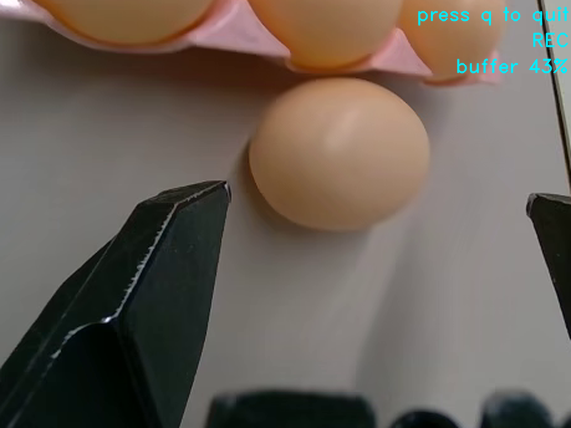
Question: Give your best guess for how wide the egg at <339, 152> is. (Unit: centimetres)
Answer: 4.6 cm.

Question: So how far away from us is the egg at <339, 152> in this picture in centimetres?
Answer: 10.9 cm.

